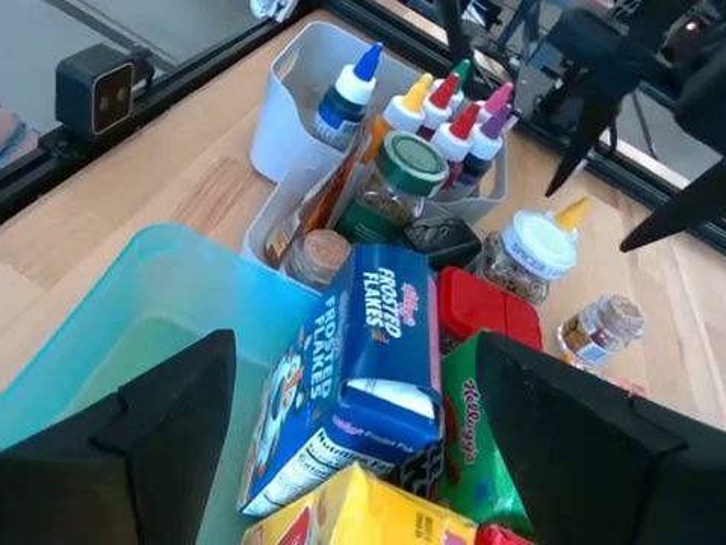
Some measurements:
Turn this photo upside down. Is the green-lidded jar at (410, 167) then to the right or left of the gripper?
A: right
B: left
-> B
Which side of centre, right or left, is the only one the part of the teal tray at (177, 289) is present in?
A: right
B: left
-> B
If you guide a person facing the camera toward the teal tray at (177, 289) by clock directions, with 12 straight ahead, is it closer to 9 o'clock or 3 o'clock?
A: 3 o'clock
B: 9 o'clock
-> A
